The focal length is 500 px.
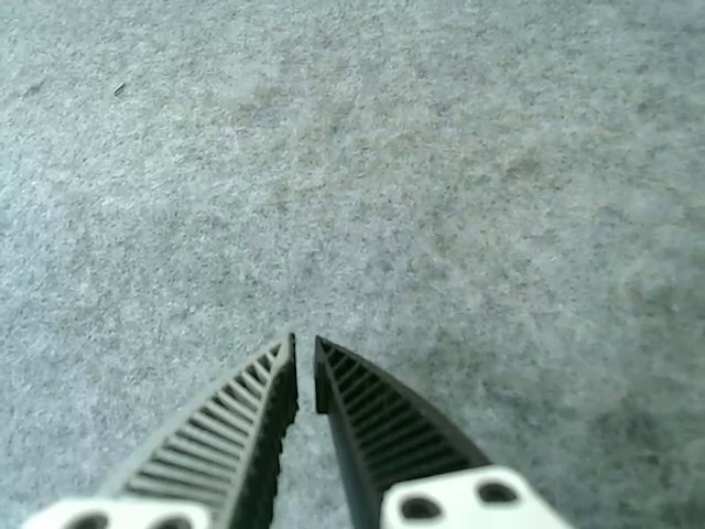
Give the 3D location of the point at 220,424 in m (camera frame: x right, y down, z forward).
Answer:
(-0.023, 0.031, 0.096)

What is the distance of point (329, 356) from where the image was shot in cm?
12.3

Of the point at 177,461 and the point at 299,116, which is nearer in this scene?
the point at 177,461

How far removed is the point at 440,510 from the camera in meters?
0.073

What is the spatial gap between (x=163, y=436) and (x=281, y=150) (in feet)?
0.404

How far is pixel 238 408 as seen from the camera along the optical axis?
101 mm

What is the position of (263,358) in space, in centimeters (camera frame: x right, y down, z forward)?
(-1.9, 2.3, 12.0)

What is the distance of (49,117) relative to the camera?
0.213 m

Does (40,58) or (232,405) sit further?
(40,58)

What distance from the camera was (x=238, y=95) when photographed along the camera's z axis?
0.202 meters

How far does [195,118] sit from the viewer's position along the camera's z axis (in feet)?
0.658

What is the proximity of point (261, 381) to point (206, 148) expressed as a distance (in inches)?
4.50

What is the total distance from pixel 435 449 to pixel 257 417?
35 millimetres

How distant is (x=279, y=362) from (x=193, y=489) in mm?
39

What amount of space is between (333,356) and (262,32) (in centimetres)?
15.2

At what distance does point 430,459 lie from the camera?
8.9 centimetres

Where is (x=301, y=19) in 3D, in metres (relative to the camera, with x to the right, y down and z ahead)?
(-0.018, -0.102, 0.211)

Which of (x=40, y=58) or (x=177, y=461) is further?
(x=40, y=58)

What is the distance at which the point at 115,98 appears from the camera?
21.1 centimetres

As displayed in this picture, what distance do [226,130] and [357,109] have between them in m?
0.052

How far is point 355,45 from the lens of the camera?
0.662 feet
